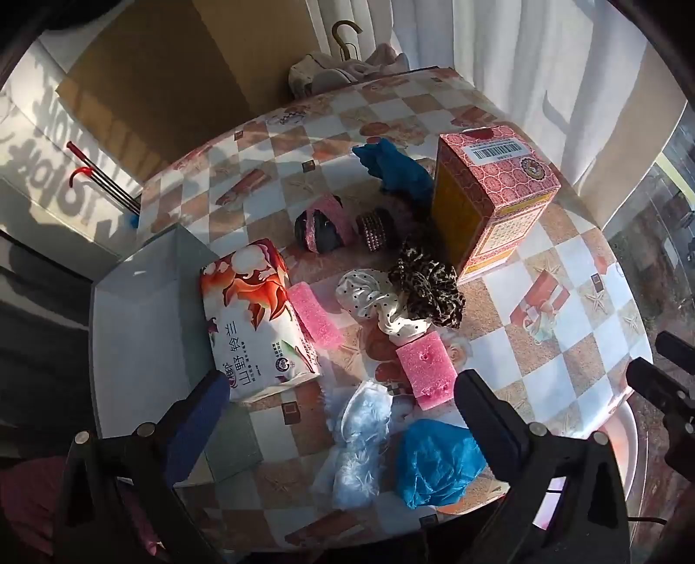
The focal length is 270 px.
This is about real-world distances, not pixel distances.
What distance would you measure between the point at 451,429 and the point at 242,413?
8.57 inches

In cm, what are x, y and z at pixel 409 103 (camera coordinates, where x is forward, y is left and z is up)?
(39.1, -12.8, 36.1)

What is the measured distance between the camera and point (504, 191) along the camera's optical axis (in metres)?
0.146

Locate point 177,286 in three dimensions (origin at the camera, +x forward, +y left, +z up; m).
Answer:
(0.232, 0.164, 0.010)

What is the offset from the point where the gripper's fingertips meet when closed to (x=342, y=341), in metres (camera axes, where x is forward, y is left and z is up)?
(0.146, -0.001, -0.012)

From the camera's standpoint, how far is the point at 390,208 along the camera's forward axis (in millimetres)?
271

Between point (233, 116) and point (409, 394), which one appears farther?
point (233, 116)

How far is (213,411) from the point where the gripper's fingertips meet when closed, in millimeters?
65

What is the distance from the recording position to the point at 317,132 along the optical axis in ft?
1.315

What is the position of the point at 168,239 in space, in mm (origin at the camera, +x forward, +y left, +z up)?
(275, 213, 71)

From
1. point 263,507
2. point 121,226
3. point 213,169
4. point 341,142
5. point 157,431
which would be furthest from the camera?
point 121,226

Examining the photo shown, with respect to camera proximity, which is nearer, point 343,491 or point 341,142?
point 343,491

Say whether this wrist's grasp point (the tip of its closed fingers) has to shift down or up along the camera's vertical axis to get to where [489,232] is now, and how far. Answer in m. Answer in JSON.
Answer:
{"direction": "up", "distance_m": 0.084}

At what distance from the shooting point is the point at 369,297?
9.86 inches

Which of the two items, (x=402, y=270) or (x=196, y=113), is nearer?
(x=402, y=270)

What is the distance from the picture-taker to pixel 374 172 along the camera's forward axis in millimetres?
281

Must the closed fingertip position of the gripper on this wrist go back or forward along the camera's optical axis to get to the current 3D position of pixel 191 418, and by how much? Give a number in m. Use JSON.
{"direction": "back", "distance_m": 0.058}

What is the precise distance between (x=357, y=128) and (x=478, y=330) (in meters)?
0.365

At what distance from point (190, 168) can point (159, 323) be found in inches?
12.63

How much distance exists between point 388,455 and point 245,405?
0.169m

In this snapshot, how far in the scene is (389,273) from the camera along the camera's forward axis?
260mm

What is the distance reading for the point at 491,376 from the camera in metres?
0.242

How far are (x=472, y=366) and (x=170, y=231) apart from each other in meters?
0.375

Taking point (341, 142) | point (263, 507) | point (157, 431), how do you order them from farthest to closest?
point (341, 142) → point (263, 507) → point (157, 431)

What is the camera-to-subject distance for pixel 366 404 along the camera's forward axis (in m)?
0.222

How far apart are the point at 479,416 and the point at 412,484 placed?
0.490ft

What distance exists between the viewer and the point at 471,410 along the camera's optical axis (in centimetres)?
8.7
